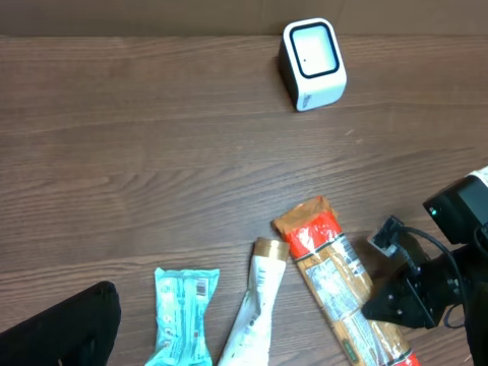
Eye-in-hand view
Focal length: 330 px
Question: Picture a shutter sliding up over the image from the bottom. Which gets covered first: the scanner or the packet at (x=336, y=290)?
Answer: the packet

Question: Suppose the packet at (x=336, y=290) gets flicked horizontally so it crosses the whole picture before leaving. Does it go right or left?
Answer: left

